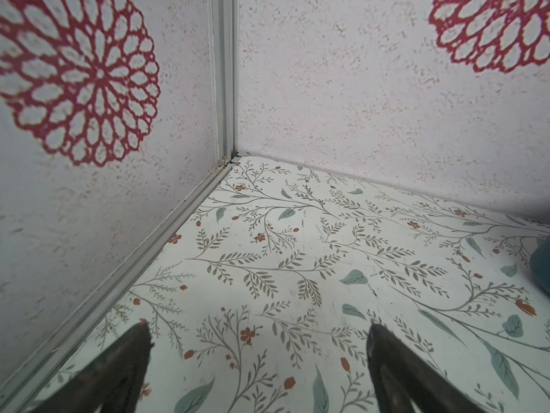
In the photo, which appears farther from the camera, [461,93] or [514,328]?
[461,93]

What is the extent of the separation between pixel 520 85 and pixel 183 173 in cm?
50.4

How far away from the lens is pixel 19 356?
198mm

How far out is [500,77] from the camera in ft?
1.112

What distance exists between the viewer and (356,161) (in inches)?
17.79

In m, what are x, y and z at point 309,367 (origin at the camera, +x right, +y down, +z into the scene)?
(0.027, 0.123, 0.192)

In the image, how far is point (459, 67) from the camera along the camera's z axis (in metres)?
0.344

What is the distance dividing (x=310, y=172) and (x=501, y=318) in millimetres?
291

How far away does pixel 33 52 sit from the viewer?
0.530 ft

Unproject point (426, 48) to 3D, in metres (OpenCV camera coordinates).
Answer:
(0.213, -0.209, 0.341)

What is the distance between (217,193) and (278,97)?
8.32 inches

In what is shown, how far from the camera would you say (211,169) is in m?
0.477

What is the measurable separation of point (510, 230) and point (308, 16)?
16.34 inches

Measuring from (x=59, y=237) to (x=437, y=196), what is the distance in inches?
22.17

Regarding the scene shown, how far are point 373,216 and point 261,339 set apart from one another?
231 millimetres

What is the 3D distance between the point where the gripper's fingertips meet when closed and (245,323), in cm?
12.9

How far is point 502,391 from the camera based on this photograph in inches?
7.87

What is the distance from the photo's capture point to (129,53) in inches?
9.42

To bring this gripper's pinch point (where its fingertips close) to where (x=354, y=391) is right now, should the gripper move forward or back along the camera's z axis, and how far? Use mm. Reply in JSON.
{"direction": "forward", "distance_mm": 90}

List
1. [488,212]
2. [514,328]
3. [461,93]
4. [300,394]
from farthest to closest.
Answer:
1. [488,212]
2. [461,93]
3. [514,328]
4. [300,394]

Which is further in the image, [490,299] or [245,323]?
[490,299]

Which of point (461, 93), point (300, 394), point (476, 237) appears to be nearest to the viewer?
point (300, 394)

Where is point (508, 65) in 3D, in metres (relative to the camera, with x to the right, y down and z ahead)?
(0.309, -0.175, 0.331)

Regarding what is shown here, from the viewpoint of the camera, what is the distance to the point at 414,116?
38.9 cm

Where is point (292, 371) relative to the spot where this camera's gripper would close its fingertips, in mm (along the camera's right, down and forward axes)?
(22, 74, 94)

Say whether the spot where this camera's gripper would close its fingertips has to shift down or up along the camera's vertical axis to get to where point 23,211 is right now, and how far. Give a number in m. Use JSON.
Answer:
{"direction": "up", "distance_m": 0.046}

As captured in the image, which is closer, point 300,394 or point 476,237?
point 300,394
